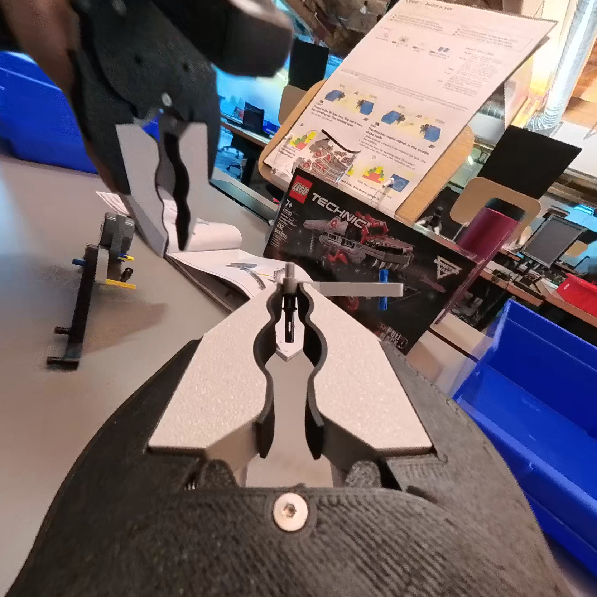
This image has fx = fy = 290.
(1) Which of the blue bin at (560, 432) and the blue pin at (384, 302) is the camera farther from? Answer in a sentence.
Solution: Of the blue bin at (560, 432) and the blue pin at (384, 302), the more distant from the viewpoint is the blue bin.
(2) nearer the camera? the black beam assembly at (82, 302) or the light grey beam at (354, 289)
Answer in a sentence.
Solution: Between the light grey beam at (354, 289) and the black beam assembly at (82, 302), the nearer to the camera turns out to be the light grey beam.
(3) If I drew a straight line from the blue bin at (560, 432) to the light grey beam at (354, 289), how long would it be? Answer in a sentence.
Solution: The actual distance between the blue bin at (560, 432) and the light grey beam at (354, 289) is close to 39.7cm.
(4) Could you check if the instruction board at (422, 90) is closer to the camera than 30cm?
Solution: No.
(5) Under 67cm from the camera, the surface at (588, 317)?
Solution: No.
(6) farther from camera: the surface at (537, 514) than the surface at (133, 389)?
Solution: Yes.
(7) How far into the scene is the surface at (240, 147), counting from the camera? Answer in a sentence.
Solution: In camera coordinates, the surface at (240, 147) has a depth of 244.0cm.
